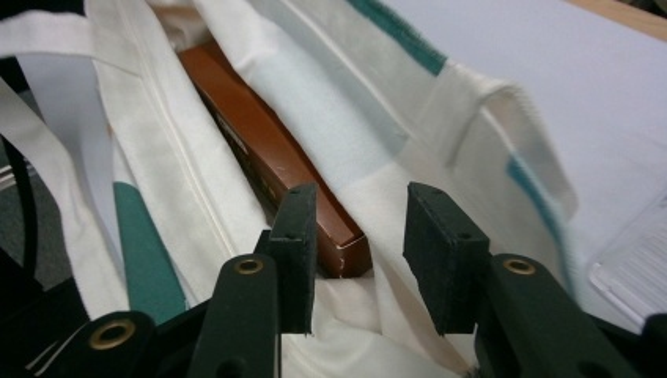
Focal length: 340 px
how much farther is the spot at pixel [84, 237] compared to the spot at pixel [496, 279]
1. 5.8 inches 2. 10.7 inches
1.
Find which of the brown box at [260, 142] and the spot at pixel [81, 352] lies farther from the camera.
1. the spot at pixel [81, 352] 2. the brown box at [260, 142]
2.
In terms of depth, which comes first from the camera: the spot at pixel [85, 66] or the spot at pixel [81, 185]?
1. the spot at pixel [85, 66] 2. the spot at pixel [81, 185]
2.
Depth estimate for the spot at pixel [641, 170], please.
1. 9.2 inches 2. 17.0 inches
1.
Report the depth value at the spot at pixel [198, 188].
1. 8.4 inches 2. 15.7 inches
1.
